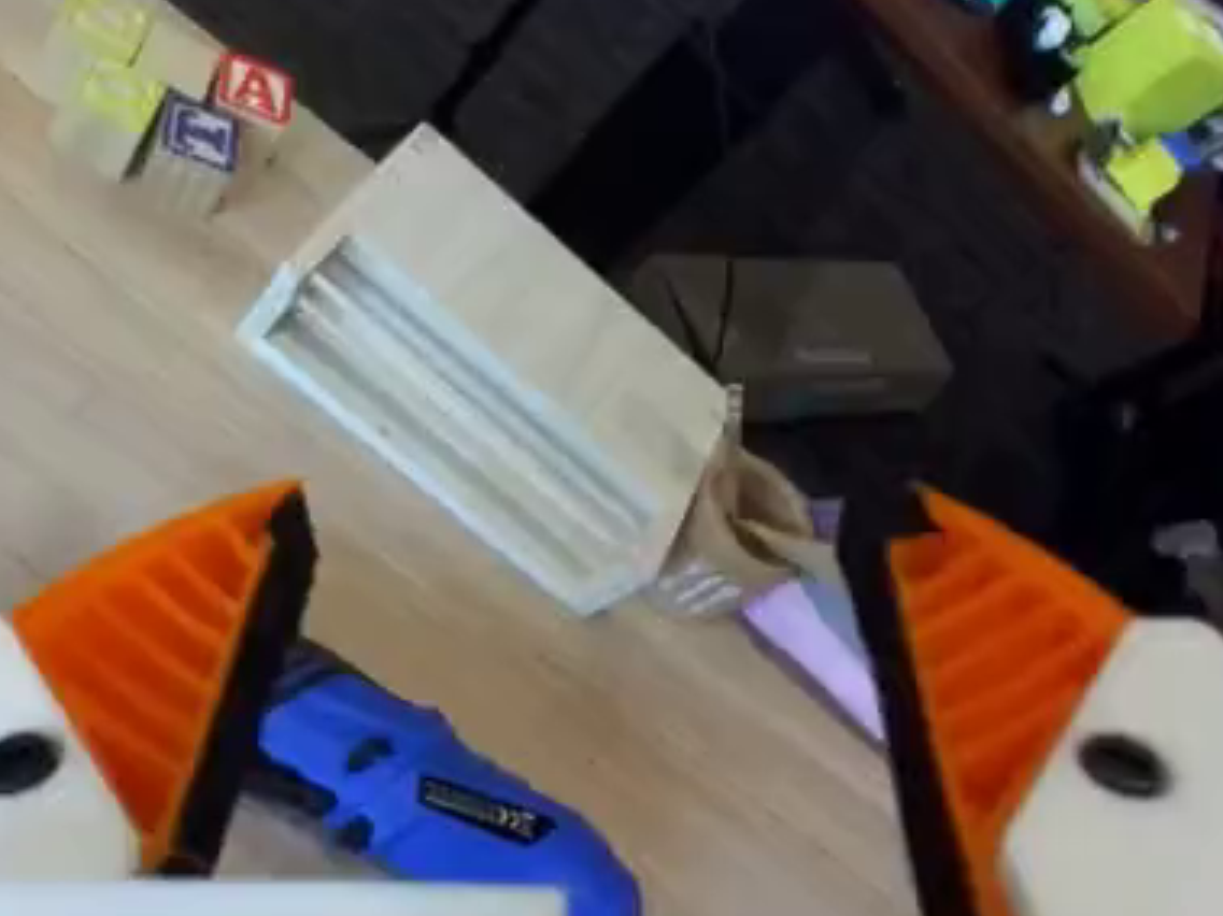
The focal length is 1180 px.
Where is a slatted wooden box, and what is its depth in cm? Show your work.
Location: (482, 372)
Edge pixels: (321, 223), (682, 531)
Span in the image = √((682 − 321)² + (531 − 223)²) = 475 px
Real span ≈ 18.8 cm
Depth = focal length × real span / span in the image = 1180 × 18.8 / 475 = 46.7 cm
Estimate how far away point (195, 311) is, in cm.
46.7
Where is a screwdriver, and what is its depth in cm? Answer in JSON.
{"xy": [404, 795], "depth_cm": 37.2}
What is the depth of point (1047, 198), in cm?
134.5
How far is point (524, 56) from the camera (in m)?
2.268
